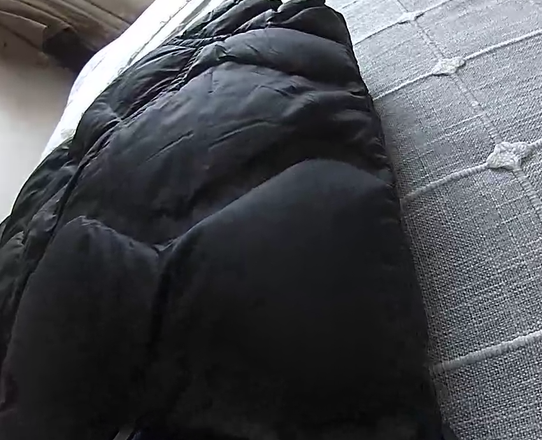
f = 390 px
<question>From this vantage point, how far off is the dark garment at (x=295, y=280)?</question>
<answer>Approx. 9.6 centimeters.</answer>
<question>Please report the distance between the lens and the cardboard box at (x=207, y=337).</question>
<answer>Not found.</answer>
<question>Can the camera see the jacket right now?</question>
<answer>Yes.</answer>
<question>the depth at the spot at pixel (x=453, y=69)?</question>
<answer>Approx. 18.0 centimeters.</answer>
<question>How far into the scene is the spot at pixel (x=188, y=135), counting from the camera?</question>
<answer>Approx. 13.0 centimeters.</answer>
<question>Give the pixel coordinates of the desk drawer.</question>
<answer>Not in the image.</answer>
